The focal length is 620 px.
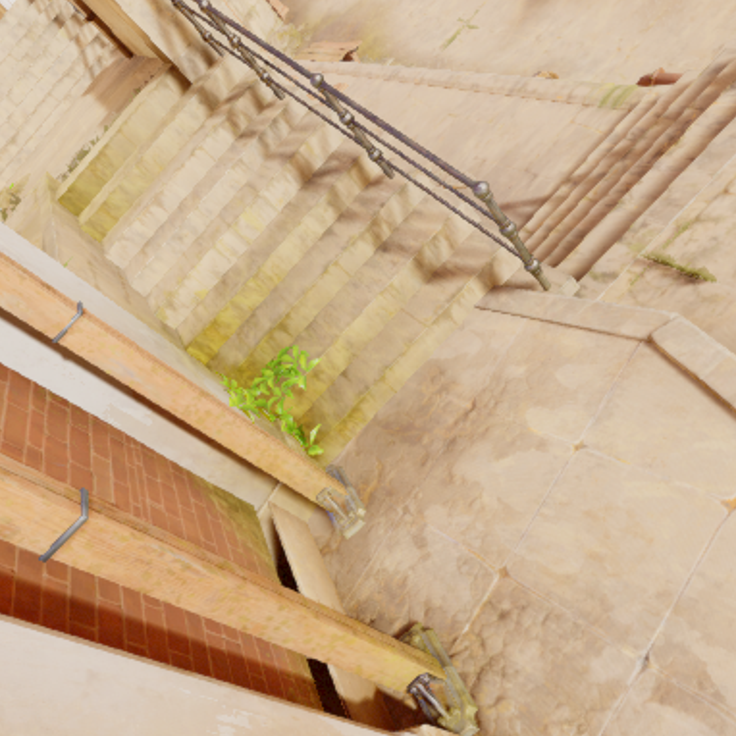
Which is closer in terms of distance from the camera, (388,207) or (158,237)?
(388,207)

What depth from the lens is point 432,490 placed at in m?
3.97

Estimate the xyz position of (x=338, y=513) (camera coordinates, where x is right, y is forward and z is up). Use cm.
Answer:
(-22, 427, -103)

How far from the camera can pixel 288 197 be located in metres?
5.59

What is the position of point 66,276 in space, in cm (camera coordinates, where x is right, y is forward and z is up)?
(-180, 364, 54)

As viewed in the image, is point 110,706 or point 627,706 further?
point 627,706

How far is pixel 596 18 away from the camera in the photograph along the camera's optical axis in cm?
1134

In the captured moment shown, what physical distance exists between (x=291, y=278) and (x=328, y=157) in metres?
1.20

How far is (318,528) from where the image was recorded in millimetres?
4392

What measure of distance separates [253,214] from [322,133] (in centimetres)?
92

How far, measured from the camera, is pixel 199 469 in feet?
12.9

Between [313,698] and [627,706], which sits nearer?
[627,706]

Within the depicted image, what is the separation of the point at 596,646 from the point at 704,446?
1119 millimetres

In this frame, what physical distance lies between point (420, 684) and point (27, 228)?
574 cm

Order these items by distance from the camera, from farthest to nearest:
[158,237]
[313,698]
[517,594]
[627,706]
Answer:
[158,237] → [517,594] → [313,698] → [627,706]

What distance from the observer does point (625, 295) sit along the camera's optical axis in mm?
4140

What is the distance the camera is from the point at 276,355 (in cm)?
512

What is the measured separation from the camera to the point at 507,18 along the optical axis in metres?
12.8

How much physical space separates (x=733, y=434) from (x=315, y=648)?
2240 mm

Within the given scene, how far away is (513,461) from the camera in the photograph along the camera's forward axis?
12.2ft

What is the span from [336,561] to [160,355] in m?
1.79

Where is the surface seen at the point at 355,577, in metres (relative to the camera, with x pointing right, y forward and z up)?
(-0.09, 3.95, -1.37)

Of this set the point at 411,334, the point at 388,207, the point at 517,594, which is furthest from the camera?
the point at 388,207
